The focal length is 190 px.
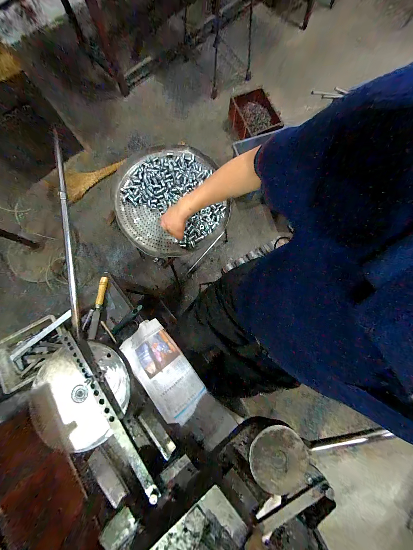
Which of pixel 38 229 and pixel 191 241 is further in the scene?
pixel 38 229

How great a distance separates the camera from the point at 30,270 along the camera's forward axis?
1162mm

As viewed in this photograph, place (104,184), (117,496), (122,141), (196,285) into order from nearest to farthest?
(117,496) → (196,285) → (104,184) → (122,141)

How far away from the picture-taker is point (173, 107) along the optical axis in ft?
5.05

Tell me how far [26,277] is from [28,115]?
0.97 m

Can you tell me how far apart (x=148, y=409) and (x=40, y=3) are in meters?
2.86

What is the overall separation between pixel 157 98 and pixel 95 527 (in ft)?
7.43

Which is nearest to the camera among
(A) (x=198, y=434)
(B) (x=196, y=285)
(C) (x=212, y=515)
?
(C) (x=212, y=515)

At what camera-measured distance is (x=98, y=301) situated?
52.3 centimetres

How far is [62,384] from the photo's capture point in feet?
1.25

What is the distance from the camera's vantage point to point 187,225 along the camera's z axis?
605mm

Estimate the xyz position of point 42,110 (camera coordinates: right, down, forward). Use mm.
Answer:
(-1020, -1027, 1167)

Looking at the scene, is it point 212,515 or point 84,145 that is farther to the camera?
point 84,145

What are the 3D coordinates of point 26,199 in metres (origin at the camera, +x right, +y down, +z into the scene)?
(-1.127, -0.475, 1.186)

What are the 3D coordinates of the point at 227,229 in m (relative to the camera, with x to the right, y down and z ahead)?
(0.138, -0.303, 1.284)

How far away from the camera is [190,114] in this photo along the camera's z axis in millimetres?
1518

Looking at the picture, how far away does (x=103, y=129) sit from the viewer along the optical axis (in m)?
1.51

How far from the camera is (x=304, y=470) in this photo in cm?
34.0

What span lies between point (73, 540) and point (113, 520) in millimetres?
66

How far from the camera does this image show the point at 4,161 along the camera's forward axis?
1.10m

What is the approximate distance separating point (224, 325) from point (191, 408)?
21.5 cm

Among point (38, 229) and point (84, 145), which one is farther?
point (84, 145)

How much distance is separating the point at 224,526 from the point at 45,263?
148.0 centimetres
